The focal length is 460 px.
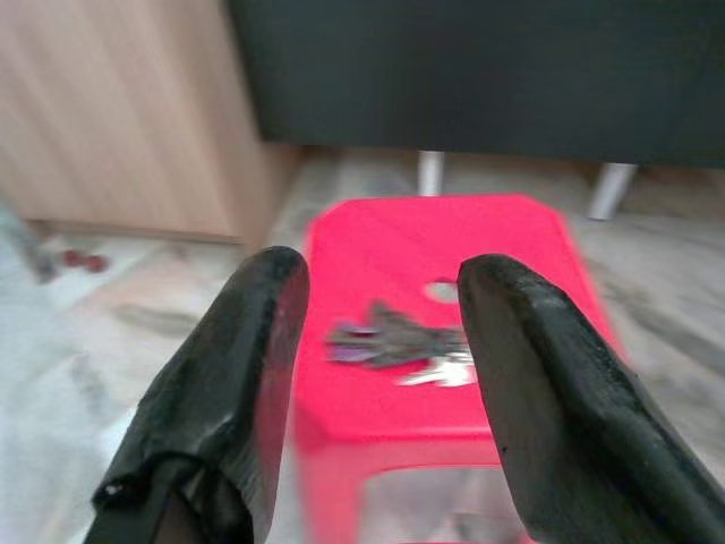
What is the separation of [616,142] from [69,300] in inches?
46.07

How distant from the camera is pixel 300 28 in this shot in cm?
80.5

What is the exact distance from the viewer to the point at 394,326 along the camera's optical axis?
38.0cm

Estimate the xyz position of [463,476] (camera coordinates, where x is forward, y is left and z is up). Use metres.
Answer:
(0.731, -0.163, -0.335)

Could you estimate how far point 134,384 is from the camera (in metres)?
0.865

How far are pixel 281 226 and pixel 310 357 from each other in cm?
79.3

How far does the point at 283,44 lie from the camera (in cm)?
82.7

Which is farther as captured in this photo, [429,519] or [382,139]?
[382,139]

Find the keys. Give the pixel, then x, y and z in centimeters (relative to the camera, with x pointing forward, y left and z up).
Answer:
(402, 339), at (37.0, -3.3, -5.8)

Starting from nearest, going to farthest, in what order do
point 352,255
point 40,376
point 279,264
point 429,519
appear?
point 279,264 < point 352,255 < point 429,519 < point 40,376

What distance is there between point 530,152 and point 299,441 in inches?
29.87

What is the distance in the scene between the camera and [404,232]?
18.49 inches

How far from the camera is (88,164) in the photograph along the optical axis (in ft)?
2.939

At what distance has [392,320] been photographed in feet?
1.275

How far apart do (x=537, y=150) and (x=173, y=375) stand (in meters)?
0.944

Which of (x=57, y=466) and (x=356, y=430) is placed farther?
(x=57, y=466)

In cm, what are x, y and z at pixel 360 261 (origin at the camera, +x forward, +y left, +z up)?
(44.5, 0.1, 0.6)

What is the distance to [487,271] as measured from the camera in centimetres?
8.7
